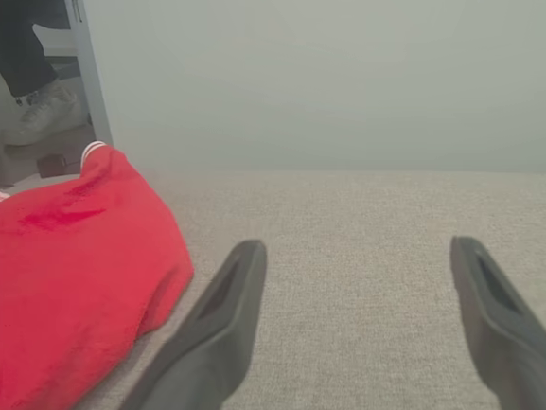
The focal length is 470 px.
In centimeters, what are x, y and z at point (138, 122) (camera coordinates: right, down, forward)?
(-21.9, -13.7, 83.0)

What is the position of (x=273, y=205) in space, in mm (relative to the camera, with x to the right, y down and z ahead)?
(0, 0, 423)

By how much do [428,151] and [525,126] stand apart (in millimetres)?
169

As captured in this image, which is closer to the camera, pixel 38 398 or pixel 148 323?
pixel 38 398

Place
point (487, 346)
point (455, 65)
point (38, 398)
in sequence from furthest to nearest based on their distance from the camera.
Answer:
point (455, 65), point (38, 398), point (487, 346)

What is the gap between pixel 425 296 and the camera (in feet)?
0.955

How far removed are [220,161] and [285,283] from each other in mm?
545

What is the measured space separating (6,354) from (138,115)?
636 millimetres

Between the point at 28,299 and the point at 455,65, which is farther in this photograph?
the point at 455,65

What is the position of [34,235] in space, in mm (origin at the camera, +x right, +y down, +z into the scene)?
(-150, 19, 333)

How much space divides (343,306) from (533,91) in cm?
60.2

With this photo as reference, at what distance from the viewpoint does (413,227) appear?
36.7cm

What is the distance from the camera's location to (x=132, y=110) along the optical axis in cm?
82.1

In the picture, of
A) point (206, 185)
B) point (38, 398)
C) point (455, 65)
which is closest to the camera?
point (38, 398)

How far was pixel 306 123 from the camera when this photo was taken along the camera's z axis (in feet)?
2.570

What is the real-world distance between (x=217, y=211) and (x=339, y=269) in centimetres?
13.8

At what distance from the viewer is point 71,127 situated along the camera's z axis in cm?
168.8

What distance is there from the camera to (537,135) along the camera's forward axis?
731 mm

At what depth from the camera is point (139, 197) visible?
385 mm

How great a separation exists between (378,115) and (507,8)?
0.257 metres

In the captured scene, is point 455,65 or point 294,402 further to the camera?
point 455,65

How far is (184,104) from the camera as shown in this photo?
79.9 centimetres

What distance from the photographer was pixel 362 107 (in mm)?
753
